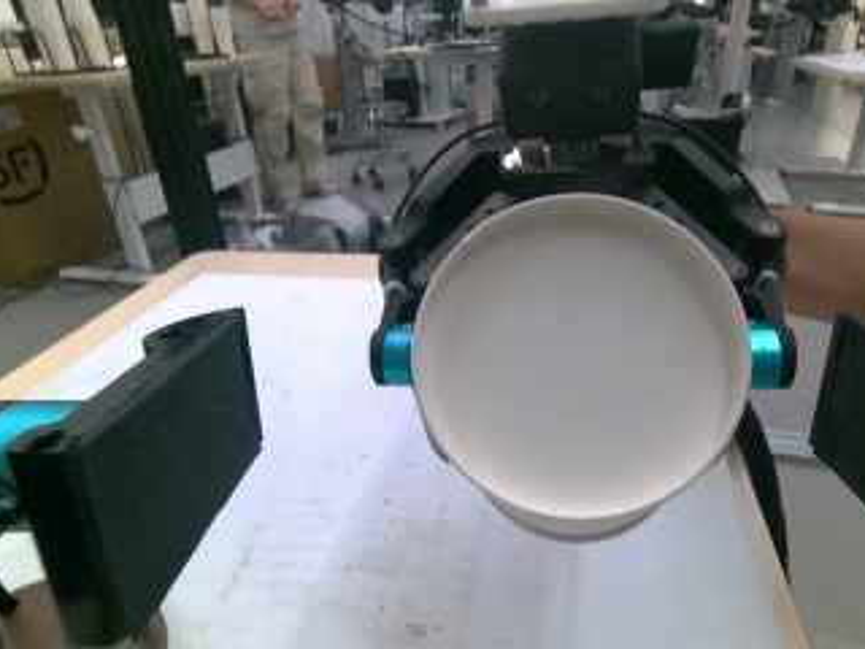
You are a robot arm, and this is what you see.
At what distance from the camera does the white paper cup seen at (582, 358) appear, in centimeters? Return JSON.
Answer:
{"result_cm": 12.4}
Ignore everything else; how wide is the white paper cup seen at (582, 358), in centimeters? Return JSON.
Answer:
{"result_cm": 6.8}
